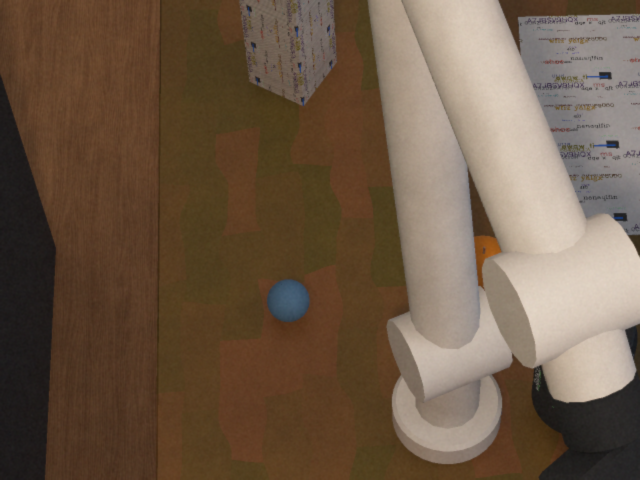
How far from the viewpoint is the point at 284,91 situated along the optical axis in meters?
1.874

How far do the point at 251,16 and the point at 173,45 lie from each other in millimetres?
167

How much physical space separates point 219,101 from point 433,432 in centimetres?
48.3

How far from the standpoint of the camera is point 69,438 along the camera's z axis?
2.664 m

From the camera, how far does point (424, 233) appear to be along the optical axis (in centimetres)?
139.9

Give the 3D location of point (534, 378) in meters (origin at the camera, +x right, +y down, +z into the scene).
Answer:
(0.204, 0.132, 1.625)

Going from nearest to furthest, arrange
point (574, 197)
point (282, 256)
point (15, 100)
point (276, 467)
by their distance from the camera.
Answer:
point (574, 197) → point (276, 467) → point (282, 256) → point (15, 100)

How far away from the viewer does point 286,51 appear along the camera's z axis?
181.0 cm

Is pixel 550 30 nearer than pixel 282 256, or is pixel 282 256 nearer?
pixel 282 256

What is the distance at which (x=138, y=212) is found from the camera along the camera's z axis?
2.893 meters

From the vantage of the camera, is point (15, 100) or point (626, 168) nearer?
point (626, 168)

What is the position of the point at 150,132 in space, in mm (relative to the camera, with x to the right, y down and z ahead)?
(-296, -188, 2985)

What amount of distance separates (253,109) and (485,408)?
1.500 feet

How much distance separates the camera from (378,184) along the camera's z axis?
1.815 m

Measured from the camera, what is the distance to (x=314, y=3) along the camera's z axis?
1.780 metres

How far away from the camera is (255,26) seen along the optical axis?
5.925 feet

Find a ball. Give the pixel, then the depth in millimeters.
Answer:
(288, 300), 1694 millimeters

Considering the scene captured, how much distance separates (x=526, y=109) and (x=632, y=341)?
0.451 m
